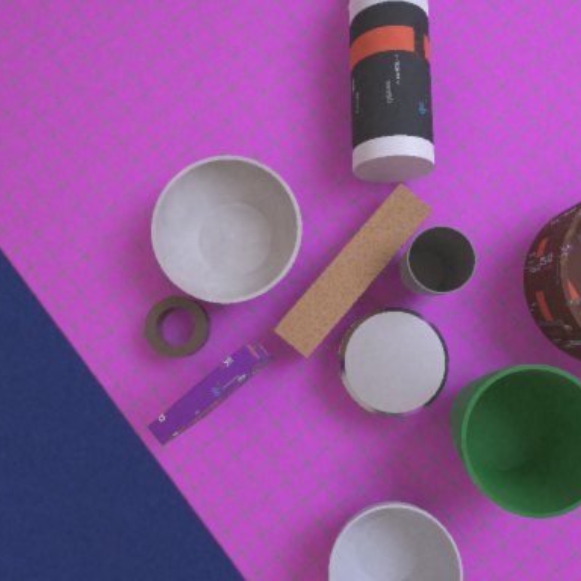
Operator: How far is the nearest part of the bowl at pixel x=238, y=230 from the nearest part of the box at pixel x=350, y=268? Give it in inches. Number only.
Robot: 0.8
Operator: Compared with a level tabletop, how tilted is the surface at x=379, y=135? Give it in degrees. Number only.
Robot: 27
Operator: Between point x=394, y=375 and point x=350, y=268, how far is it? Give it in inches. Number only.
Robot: 3.5
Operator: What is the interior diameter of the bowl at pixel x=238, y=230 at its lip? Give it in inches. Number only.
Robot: 4.3
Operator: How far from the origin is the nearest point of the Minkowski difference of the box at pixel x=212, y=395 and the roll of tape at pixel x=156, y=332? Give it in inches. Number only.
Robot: 1.2
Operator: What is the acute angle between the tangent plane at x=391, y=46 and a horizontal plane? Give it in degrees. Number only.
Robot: 7
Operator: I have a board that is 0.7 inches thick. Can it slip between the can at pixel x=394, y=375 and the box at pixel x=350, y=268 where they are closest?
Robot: no
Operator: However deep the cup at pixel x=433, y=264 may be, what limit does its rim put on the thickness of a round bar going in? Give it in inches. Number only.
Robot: 1.9
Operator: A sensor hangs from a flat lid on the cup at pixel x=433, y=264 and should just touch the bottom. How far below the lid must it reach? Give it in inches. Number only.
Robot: 2.5
